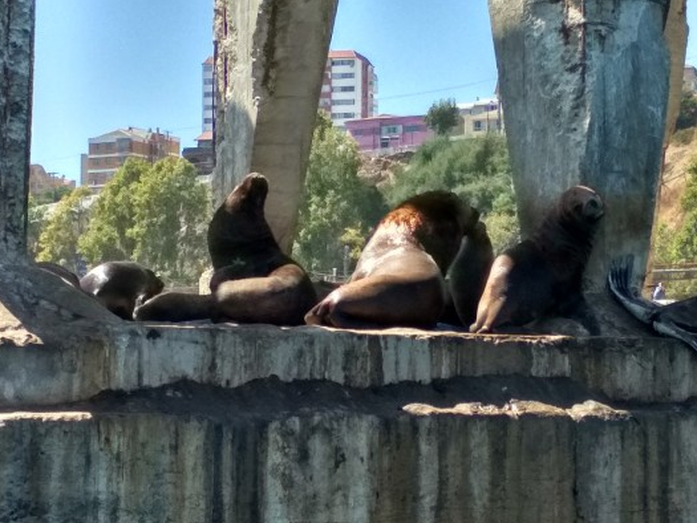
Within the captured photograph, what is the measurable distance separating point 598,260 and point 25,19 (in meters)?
4.07

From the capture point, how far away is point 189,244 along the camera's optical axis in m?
60.6

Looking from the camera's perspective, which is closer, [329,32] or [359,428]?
[359,428]

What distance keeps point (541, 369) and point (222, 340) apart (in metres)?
1.92

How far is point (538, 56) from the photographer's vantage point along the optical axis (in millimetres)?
8756

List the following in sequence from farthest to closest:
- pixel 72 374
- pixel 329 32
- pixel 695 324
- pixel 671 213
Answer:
pixel 671 213 > pixel 329 32 > pixel 695 324 > pixel 72 374

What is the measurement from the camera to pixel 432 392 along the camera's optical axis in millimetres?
6932

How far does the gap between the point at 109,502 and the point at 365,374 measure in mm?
1586

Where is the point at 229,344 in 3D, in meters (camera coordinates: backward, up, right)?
(-6.48, -0.40, -0.58)

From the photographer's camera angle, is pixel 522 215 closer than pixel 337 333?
No

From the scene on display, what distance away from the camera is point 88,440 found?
577 centimetres

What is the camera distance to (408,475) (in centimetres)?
651

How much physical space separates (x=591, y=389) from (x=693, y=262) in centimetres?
4306

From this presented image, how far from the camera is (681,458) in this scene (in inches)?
290

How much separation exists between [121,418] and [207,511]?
1.93 ft

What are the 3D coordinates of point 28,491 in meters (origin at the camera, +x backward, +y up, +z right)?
(-5.66, -0.98, -1.36)

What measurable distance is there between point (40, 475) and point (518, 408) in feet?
8.34

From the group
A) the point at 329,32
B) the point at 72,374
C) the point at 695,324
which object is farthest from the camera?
the point at 329,32

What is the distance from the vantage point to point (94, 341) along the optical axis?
20.1 ft

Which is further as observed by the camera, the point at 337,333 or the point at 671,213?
the point at 671,213

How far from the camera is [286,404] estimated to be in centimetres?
646

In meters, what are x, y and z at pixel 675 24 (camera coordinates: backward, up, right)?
(-16.45, 2.94, 4.05)

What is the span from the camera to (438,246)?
940 centimetres
